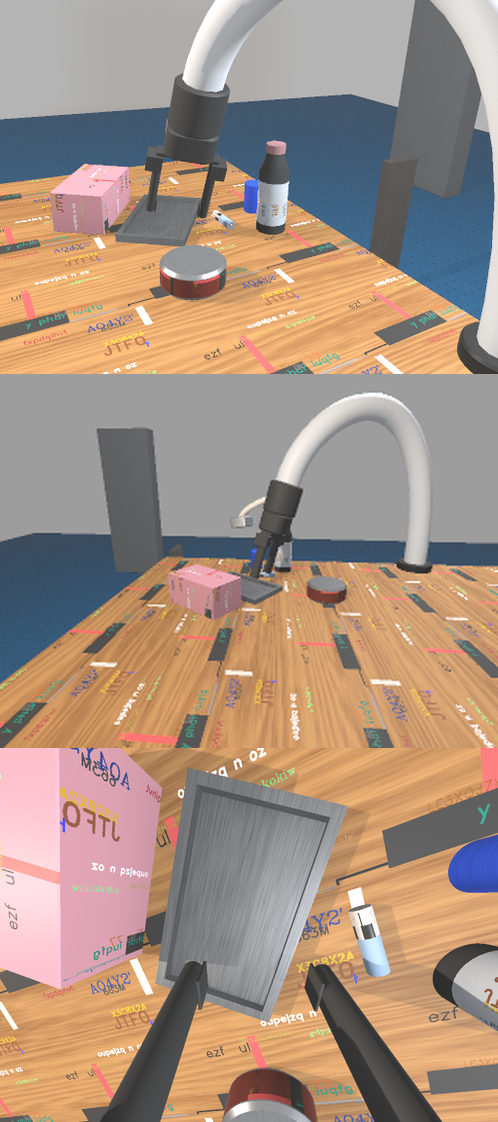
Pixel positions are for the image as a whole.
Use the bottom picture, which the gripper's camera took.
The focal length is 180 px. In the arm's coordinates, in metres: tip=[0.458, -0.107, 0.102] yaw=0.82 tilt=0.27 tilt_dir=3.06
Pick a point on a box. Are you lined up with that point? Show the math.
Box: pixel (73, 860)
Spot straight below the gripper: (261, 957)
Offset right in the image ≈ -0.093 m
Offset up in the image ≈ 0.063 m
Image right, in the arm's axes = (cos(yaw), sin(yaw)) = (cos(0.82), sin(0.82)) = (0.682, 0.731)
Image up, in the arm's axes = (-sin(yaw), cos(yaw)) = (-0.731, 0.682)
Move = offset right * image right + offset up * image up = -0.093 * (0.682, 0.731) + 0.063 * (-0.731, 0.682) = (-0.109, -0.025) m
New position = tip + move = (0.458, -0.107) + (-0.109, -0.025) = (0.349, -0.132) m
Length of the move = sqrt((-0.109)^2 + (-0.025)^2) = 0.112 m
Lined up (within 0.02 m)? 0.112 >= 0.02, so no
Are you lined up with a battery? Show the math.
Battery: pixel (369, 940)
Spot straight below the gripper: (261, 957)
Offset right in the image ≈ 0.073 m
Offset up in the image ≈ 0.023 m
Image right, in the arm's axes = (cos(yaw), sin(yaw)) = (cos(0.82), sin(0.82)) = (0.682, 0.731)
Image up, in the arm's axes = (-sin(yaw), cos(yaw)) = (-0.731, 0.682)
Move = offset right * image right + offset up * image up = 0.073 * (0.682, 0.731) + 0.023 * (-0.731, 0.682) = (0.033, 0.069) m
New position = tip + move = (0.458, -0.107) + (0.033, 0.069) = (0.491, -0.038) m
Length of the move = sqrt(0.033^2 + 0.069^2) = 0.076 m
Lined up (within 0.02 m)? 0.076 >= 0.02, so no
